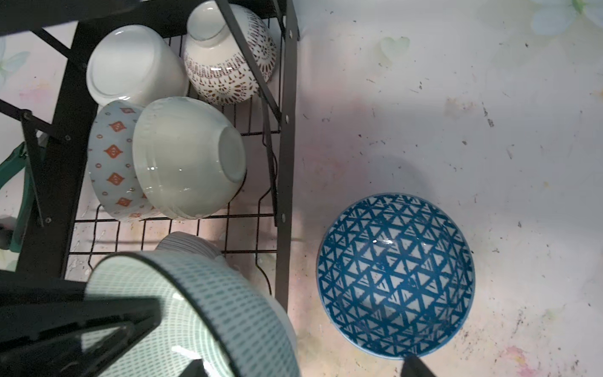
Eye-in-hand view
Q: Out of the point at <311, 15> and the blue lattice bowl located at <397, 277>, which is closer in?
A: It looks like the blue lattice bowl located at <397, 277> is nearer.
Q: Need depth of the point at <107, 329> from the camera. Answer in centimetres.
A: Around 12.0 cm.
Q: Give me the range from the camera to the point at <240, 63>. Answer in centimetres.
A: I'd estimate 31.9 cm.
